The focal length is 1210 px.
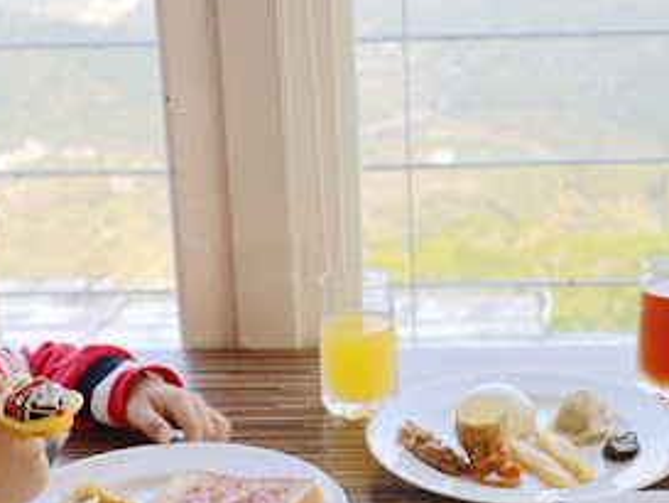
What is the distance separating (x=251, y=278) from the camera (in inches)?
71.8

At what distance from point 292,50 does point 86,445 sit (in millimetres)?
642

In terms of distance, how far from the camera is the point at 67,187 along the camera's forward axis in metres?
3.78

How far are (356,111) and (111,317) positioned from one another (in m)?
1.59

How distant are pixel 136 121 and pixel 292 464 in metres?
2.59

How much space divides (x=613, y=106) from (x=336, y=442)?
3312 mm

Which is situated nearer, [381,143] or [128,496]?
[128,496]

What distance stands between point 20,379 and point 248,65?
78cm

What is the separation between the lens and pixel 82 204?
373 cm

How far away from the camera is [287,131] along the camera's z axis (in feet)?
5.81

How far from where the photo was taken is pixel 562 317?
172 inches

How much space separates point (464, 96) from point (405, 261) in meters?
1.14

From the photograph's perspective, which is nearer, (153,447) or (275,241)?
(153,447)

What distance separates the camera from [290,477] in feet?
4.20

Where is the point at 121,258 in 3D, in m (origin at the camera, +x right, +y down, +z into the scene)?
(-0.64, 0.02, 3.69)

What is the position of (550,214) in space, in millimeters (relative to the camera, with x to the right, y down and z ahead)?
(804, -136, 4500)

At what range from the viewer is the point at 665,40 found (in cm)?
435

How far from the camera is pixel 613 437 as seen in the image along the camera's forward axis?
135cm

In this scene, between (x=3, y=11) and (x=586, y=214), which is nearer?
(x=3, y=11)

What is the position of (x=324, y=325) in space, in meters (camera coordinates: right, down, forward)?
(-0.01, 0.09, 1.50)

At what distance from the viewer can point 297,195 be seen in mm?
1800

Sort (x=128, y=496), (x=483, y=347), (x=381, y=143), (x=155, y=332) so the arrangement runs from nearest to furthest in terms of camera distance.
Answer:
(x=128, y=496)
(x=483, y=347)
(x=155, y=332)
(x=381, y=143)

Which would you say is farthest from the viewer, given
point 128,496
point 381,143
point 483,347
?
point 381,143
